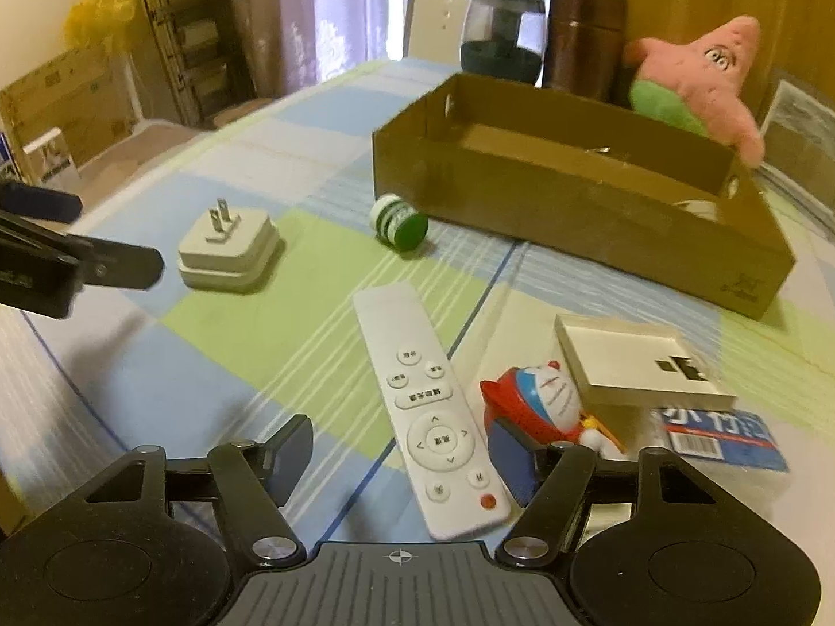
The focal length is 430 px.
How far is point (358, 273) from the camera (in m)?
0.284
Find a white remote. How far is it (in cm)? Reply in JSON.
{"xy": [459, 492], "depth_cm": 17.2}
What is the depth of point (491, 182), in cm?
28.4
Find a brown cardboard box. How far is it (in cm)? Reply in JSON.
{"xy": [482, 132], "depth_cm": 44.2}
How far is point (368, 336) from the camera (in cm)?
22.6
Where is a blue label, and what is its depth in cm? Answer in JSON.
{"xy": [737, 438], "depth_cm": 14.9}
